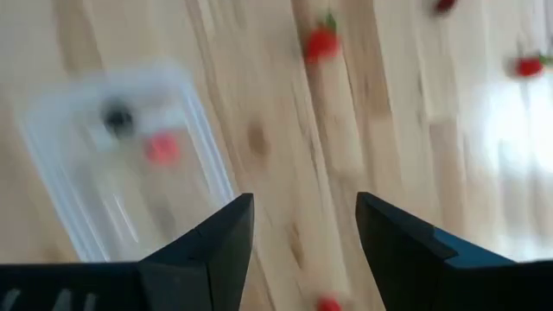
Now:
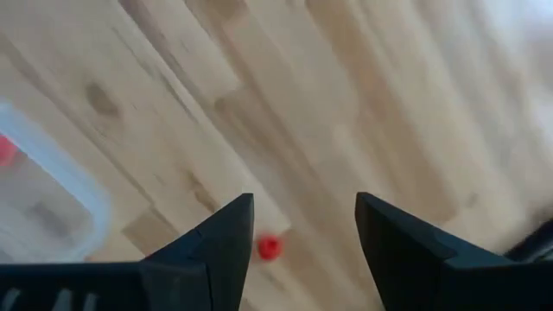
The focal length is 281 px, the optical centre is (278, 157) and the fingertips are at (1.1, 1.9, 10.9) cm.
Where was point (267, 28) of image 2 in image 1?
[398, 135]
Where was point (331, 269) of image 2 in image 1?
out of view
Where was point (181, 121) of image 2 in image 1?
[308, 179]
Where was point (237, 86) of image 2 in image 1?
[359, 169]
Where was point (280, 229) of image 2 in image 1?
[342, 296]
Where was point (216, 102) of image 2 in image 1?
[340, 176]
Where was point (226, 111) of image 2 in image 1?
[343, 185]
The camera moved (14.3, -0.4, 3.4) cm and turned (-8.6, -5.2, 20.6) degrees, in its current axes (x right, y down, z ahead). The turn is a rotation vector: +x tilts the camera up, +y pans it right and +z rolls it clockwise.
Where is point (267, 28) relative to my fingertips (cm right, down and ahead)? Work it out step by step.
Same point in image 1: (398, 135)
Lens distortion: small
With the camera's turn undone = (398, 135) rotated by (8.6, 5.2, -20.6) degrees = (409, 41)
Disparity in x = 409 - 267 = 142 px
Pixels from centre = 409 - 278 = 131 px
Depth = (focal length × move right - pixels from centre × move ahead) / disparity = (281 × 14.3 - 131 × 3.4) / 142 = (4018.3 - 445.4) / 142 = 3572.9 / 142 = 25.2 cm
Right of the camera = (x - centre x) × depth / focal length = (267 - 278) × 25.2 / 281 = -1.0 cm
Down from the camera = (y - centre y) × depth / focal length = (28 - 157) × 25.2 / 281 = -11.6 cm
From the fingertips = (right, down, depth) - fingertips = (-1.0, -11.6, 25.2) - (1.1, 1.9, 10.9) = (-2.1, -13.5, 14.3) cm
Between the fingers? no
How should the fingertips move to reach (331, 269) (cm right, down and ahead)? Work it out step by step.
Same point in image 1: out of view, so can't triangulate
Depth by eye ≈ 32.3 cm
Right of the camera = (x - centre x) × depth / focal length = (331 - 278) × 32.3 / 281 = 6.1 cm
Down from the camera = (y - centre y) × depth / focal length = (269 - 157) × 32.3 / 281 = 12.9 cm
From the fingertips = (right, down, depth) - fingertips = (6.1, 12.9, 32.3) - (1.1, 1.9, 10.9) = (5.0, 11.0, 21.4) cm
Between the fingers? no
